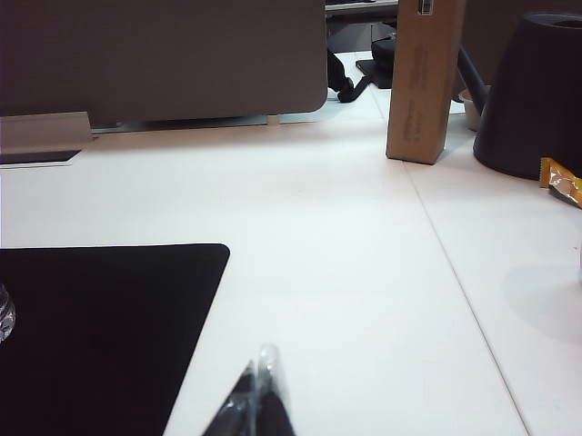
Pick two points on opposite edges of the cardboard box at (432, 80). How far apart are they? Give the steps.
True span ≈ 7.4 cm
Opposite edges: (393, 75), (454, 83)
Span in the image = √((454 − 393)² + (83 − 75)²) = 62 px
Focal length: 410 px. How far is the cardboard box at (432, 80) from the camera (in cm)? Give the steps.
Depth = focal length × true span / span in the image = 410 × 7.4 / 62 = 48.9 cm
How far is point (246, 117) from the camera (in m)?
0.80
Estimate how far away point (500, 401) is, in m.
0.25
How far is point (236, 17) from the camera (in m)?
0.66
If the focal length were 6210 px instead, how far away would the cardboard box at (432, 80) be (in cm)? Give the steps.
Depth = focal length × true span / span in the image = 6210 × 7.4 / 62 = 741.2 cm
